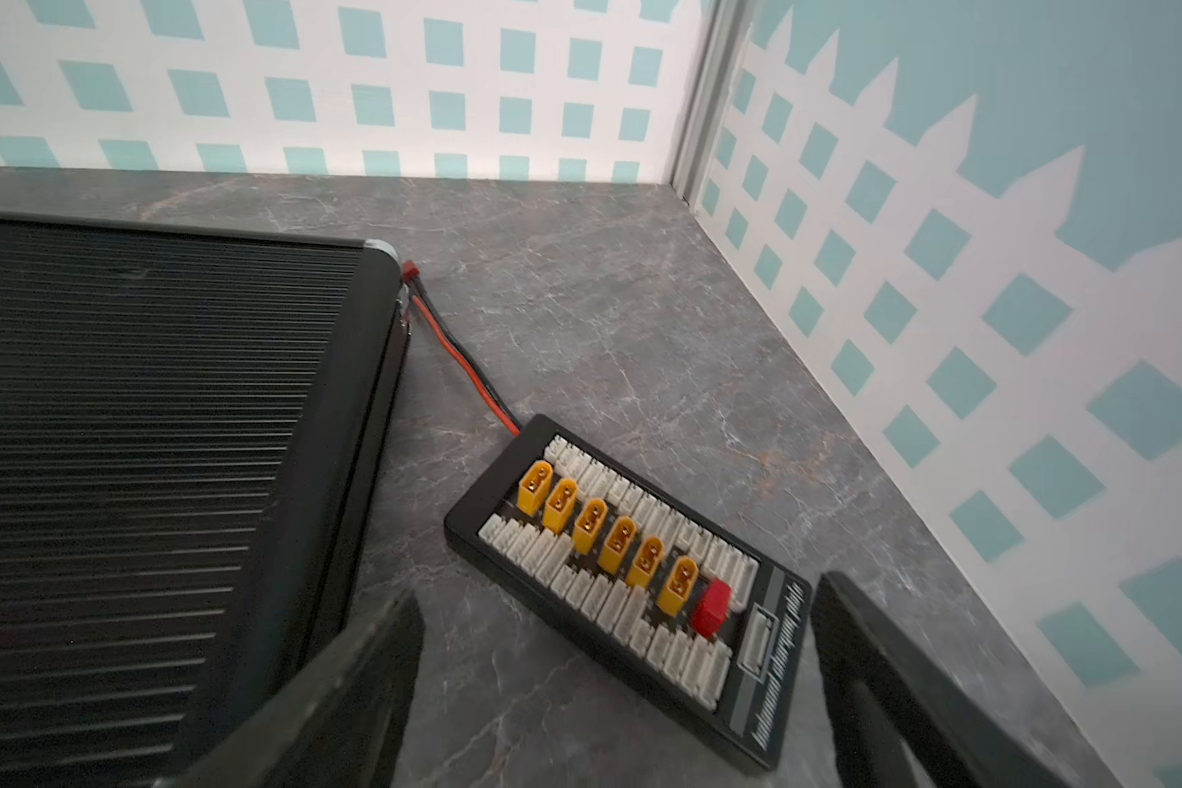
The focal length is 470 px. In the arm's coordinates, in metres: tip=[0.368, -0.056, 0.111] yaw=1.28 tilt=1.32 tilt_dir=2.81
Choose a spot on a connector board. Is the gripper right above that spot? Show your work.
Connector board: pixel (632, 568)
Going straight down, the gripper lands at: (565, 751)
Gap right in the picture ≈ 0.020 m
Gap up in the picture ≈ 0.051 m
Picture right, in the arm's axes = (cos(yaw), sin(yaw)) = (cos(1.28), sin(1.28)) = (0.287, 0.958)
Picture up, in the arm's axes = (-sin(yaw), cos(yaw)) = (-0.958, 0.287)
Move = gap right * picture right + gap up * picture up = 0.020 * (0.287, 0.958) + 0.051 * (-0.958, 0.287) = (-0.043, 0.034) m
New position = tip + move = (0.368, -0.056) + (-0.043, 0.034) = (0.325, -0.022) m
Distance to move = sqrt((-0.043)^2 + 0.034^2) = 0.055 m
Lined up (within 0.02 m)? 0.055 >= 0.02, so no
